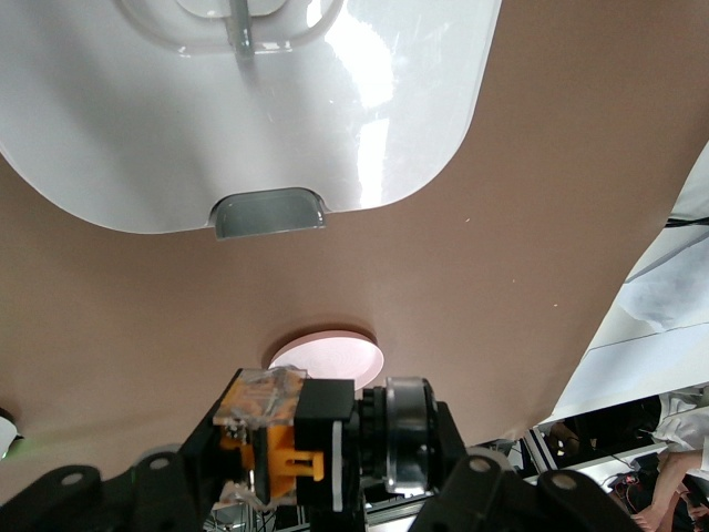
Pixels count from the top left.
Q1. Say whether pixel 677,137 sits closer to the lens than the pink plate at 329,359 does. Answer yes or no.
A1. Yes

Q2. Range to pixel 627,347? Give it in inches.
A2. Roughly 34.8in

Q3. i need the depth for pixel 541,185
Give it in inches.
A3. Roughly 19.3in

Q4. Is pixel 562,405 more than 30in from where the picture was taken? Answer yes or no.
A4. Yes

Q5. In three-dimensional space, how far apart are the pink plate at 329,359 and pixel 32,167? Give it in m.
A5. Roughly 0.493m

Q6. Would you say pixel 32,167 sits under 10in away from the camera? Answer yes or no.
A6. Yes

